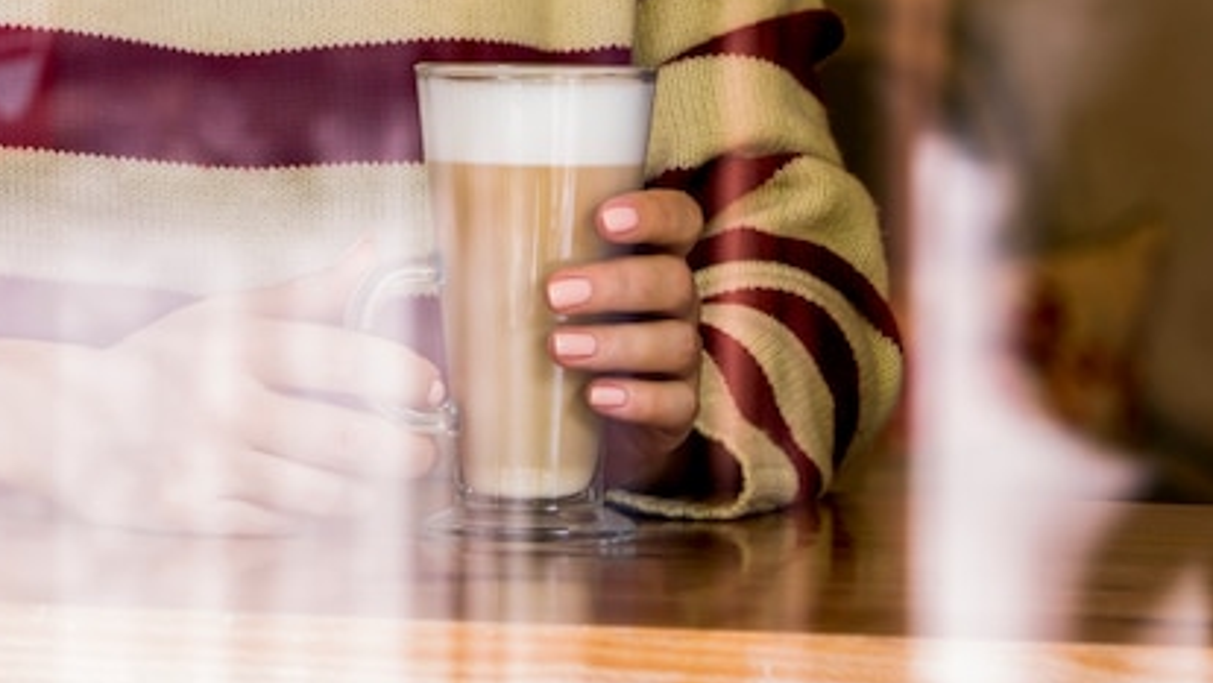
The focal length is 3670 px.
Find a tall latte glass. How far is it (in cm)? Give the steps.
Position in the image: (502, 271)
Edges: (520, 534), (525, 65)
Span in the image = √((525 − 520)² + (534 − 65)²) = 469 px
Actual span ≈ 15.0 cm
Distance from the camera = focal length × actual span ÷ span in the image = 3670 × 15.0 ÷ 469 = 117.4 cm
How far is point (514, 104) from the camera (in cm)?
117.2
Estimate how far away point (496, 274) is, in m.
1.176
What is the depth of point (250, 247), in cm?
154.9
